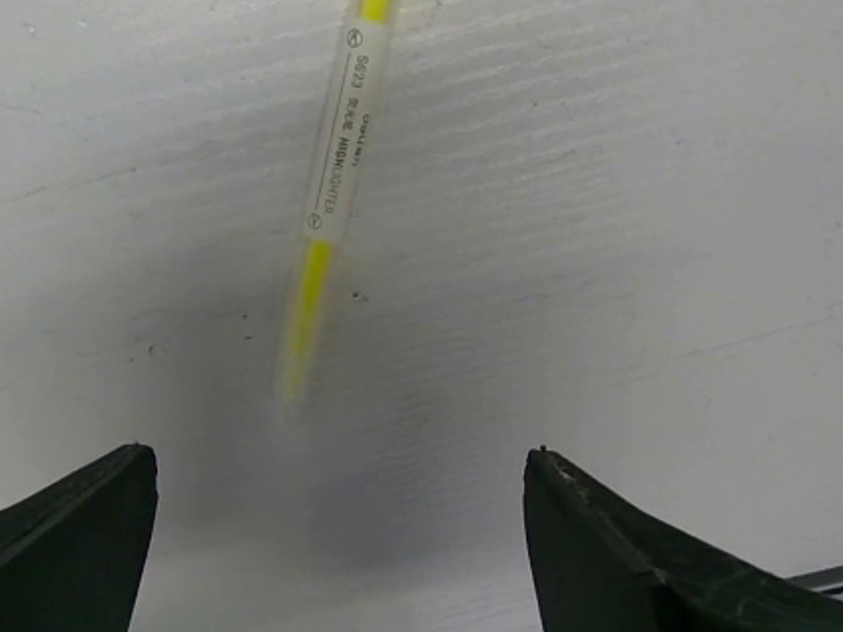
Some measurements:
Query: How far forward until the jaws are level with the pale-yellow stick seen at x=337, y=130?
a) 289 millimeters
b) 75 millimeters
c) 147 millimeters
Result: b) 75 millimeters
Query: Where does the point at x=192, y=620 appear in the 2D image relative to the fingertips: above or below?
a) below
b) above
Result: a) below
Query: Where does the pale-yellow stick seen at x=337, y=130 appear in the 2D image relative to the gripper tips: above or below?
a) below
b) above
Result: b) above
